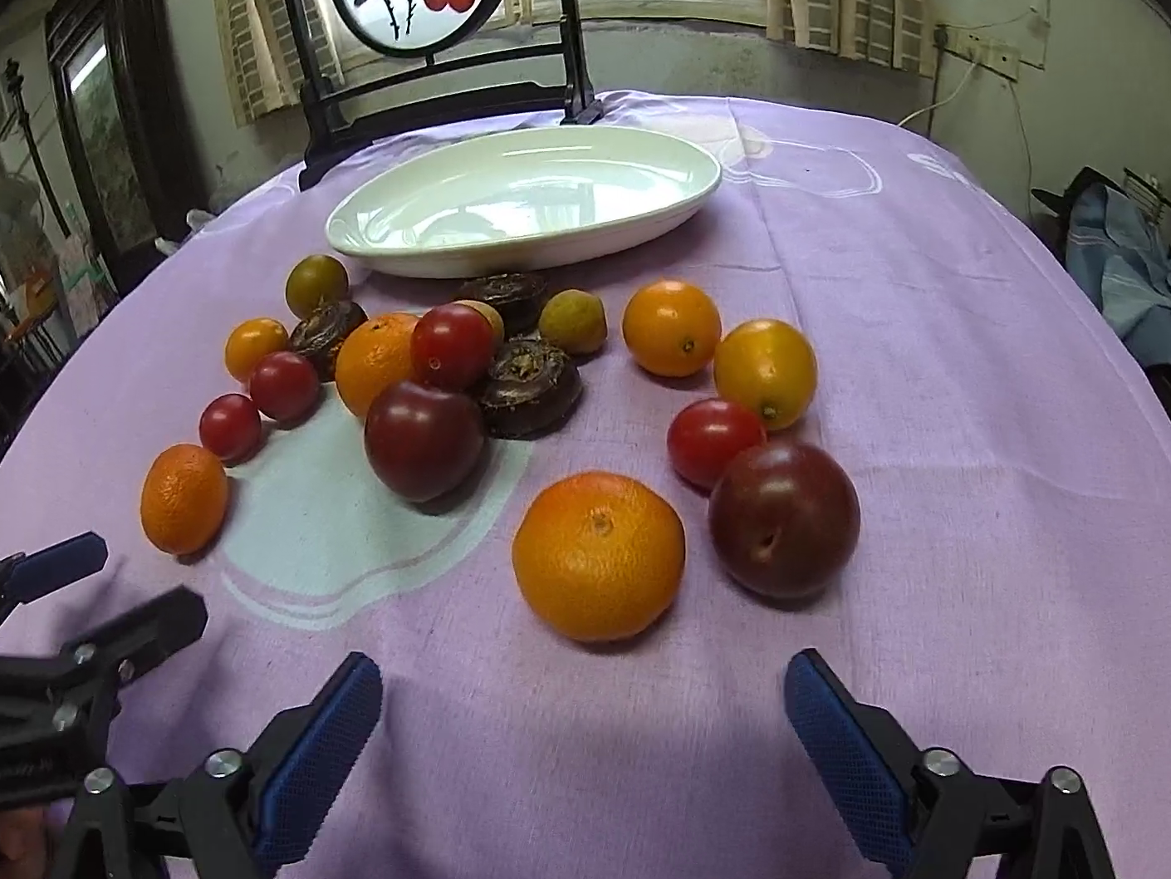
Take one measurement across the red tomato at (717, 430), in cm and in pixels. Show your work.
True size ~ 2.8 cm
Endpoints: (675, 468), (744, 407)
Size in the image = sqrt((744 - 675)**2 + (468 - 407)**2) = 92 px
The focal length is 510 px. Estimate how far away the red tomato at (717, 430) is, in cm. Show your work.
Depth = focal length * true size / size in the image = 510 * 2.8 / 92 = 15.5 cm
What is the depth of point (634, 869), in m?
0.10
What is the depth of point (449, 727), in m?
0.12
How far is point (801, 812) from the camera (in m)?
0.10
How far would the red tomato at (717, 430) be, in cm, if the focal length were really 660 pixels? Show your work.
Depth = focal length * true size / size in the image = 660 * 2.8 / 92 = 20.1 cm
